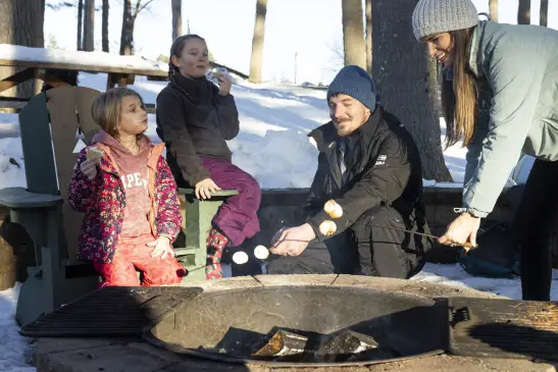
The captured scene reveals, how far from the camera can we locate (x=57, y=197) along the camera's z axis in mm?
3619

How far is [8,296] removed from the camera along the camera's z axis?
4.58 m

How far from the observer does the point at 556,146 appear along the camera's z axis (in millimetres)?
2888

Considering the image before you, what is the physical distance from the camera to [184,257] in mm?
4189

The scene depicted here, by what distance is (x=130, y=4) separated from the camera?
81.0ft

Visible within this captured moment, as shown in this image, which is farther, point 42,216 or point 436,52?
point 42,216

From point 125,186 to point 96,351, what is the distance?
1.79 metres

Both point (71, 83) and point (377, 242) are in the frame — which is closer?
point (377, 242)

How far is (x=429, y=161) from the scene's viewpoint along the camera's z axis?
6.80m

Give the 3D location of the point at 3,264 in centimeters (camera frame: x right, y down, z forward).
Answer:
(-176, 50, 469)

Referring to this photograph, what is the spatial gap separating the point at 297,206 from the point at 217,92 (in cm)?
123

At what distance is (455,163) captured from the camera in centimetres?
967

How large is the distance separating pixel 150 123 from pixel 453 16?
7.37 meters

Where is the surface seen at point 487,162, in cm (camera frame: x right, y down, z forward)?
(73, -8, 247)

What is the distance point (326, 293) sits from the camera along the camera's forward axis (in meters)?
2.83

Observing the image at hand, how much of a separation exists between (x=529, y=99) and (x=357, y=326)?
1.09 meters

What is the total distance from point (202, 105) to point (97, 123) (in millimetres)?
745

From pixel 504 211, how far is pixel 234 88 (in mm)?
11348

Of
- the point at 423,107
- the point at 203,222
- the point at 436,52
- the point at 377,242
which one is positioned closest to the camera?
the point at 436,52

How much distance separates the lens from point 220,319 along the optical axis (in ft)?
9.05

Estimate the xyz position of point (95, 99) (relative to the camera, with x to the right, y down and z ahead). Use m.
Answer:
(-0.98, -0.47, 3.89)

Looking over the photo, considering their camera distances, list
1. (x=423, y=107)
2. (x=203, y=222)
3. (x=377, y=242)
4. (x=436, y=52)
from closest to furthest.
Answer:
1. (x=436, y=52)
2. (x=377, y=242)
3. (x=203, y=222)
4. (x=423, y=107)
